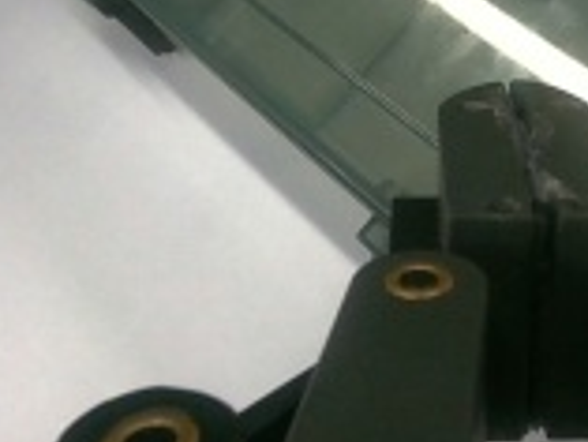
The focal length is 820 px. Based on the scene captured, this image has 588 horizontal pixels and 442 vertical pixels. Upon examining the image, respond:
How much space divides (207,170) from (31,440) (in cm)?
6.9

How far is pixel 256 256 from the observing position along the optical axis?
180 millimetres

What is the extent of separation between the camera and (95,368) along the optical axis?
0.625 ft

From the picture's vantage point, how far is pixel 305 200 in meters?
0.178

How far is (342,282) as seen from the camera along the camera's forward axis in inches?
6.62

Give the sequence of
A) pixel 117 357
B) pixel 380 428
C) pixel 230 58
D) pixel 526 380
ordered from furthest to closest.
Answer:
1. pixel 117 357
2. pixel 230 58
3. pixel 526 380
4. pixel 380 428

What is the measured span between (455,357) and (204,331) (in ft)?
0.397

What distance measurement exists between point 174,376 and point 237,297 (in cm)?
2.1

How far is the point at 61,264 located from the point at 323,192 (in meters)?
0.067

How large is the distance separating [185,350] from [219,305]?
1.2 cm

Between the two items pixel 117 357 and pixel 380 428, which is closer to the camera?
pixel 380 428

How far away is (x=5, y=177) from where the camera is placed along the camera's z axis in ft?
0.728

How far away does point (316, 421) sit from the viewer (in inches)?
2.33

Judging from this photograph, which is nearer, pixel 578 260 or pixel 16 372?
pixel 578 260

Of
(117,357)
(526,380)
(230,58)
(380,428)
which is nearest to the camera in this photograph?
(380,428)

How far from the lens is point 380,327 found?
0.069 m

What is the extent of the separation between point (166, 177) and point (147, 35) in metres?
0.034

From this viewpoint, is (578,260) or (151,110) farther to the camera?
(151,110)

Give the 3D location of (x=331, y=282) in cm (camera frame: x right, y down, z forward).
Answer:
(0.8, 1.3, 16.9)

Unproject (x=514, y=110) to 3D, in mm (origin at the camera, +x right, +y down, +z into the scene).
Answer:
(29, -15, 104)

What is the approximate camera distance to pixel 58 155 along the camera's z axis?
0.216 meters

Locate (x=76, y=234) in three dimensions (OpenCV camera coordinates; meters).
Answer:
(-0.050, 0.003, 0.205)

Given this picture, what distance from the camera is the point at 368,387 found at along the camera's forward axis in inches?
2.44
